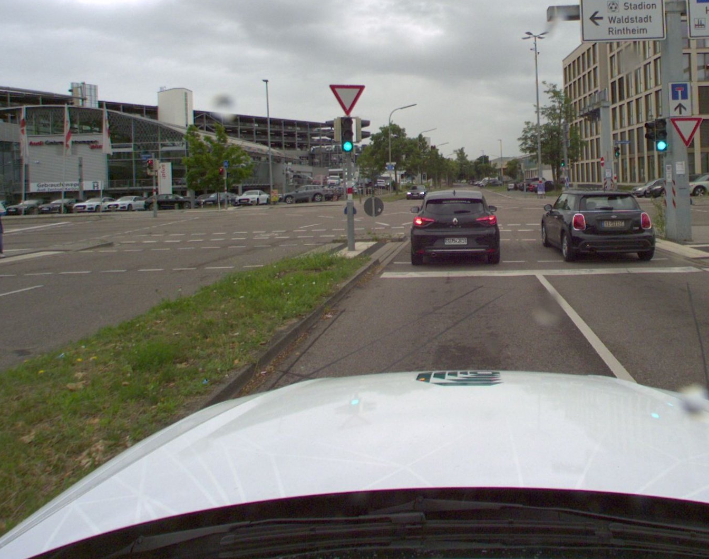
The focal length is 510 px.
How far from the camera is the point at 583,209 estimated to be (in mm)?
8951

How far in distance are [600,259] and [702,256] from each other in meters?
2.04

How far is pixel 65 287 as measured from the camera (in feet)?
31.6

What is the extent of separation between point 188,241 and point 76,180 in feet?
180

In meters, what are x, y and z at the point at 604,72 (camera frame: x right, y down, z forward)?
(35.85, -28.90, 64.79)

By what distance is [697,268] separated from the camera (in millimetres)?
7889

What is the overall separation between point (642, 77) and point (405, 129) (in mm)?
28519

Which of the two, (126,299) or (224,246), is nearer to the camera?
(126,299)

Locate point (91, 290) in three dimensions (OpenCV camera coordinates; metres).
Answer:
(-4.00, 0.07, 9.12)

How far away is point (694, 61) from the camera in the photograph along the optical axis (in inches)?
1769

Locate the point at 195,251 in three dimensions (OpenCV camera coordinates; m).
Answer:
(-3.97, -0.81, 14.34)

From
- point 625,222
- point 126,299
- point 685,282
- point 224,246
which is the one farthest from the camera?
point 224,246

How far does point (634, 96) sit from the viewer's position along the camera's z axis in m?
54.2

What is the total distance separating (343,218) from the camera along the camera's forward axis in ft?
77.6

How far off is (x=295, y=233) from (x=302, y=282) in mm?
10560

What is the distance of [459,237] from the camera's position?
9000mm

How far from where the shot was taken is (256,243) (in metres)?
15.7

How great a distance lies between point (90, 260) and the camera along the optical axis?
44.6 feet

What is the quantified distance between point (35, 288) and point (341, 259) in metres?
4.95

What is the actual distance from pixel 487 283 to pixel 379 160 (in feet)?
156

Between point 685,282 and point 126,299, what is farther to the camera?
point 126,299

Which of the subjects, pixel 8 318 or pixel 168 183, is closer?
pixel 8 318

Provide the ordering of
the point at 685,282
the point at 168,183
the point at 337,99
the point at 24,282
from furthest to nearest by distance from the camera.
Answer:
the point at 168,183 → the point at 337,99 → the point at 24,282 → the point at 685,282
